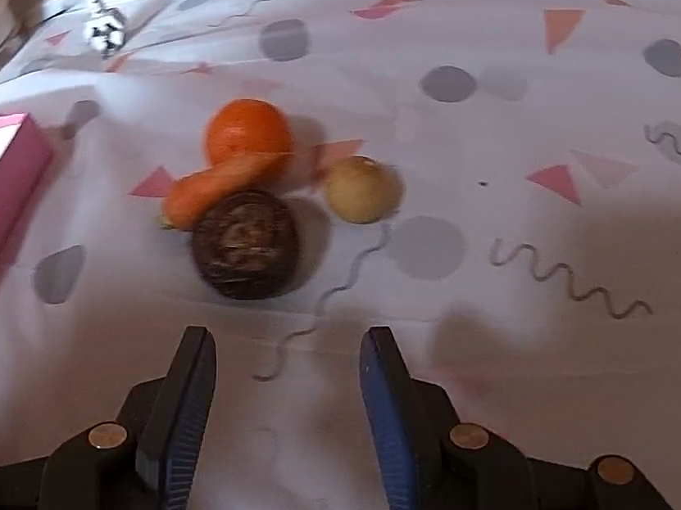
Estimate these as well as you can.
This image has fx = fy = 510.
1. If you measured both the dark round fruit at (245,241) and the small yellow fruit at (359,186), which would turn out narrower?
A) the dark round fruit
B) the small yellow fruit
B) the small yellow fruit
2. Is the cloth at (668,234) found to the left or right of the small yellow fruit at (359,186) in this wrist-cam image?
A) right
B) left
A) right
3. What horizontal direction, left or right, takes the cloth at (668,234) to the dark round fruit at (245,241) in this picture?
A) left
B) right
A) left
